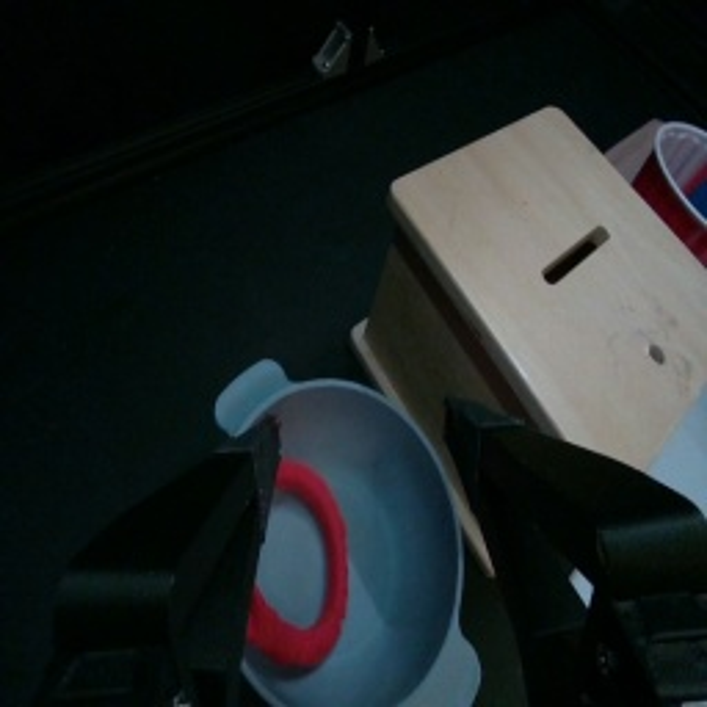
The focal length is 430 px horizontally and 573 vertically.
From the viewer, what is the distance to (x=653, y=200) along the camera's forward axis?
0.931 feet

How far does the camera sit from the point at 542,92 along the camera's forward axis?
1.678ft

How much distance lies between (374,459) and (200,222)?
194 millimetres

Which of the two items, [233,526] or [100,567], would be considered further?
[233,526]

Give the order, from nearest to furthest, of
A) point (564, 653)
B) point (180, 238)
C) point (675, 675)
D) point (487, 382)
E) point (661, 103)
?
point (675, 675) < point (564, 653) < point (487, 382) < point (180, 238) < point (661, 103)

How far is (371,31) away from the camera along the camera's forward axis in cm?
42.4

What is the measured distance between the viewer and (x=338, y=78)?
42.0 cm

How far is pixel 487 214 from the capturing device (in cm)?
22.5

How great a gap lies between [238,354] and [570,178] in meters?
0.22

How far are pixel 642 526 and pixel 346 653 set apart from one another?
0.19m

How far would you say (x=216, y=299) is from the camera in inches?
12.03

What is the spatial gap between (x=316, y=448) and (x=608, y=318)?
0.16 metres

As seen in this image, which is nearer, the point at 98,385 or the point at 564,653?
the point at 564,653

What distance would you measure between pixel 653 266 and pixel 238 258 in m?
0.27

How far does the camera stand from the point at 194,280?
30.8cm

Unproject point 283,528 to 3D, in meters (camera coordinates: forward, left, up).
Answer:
(0.242, 0.041, -0.071)

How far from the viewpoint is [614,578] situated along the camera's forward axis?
2.82 inches

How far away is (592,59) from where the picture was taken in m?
0.57

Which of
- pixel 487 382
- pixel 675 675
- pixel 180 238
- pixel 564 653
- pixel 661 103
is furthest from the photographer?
pixel 661 103

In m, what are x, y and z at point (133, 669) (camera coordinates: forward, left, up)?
(0.067, 0.035, -0.037)

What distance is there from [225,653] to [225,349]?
208 millimetres

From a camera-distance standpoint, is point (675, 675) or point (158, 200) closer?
point (675, 675)

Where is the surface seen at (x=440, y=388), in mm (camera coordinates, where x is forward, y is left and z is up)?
(242, -47, -12)
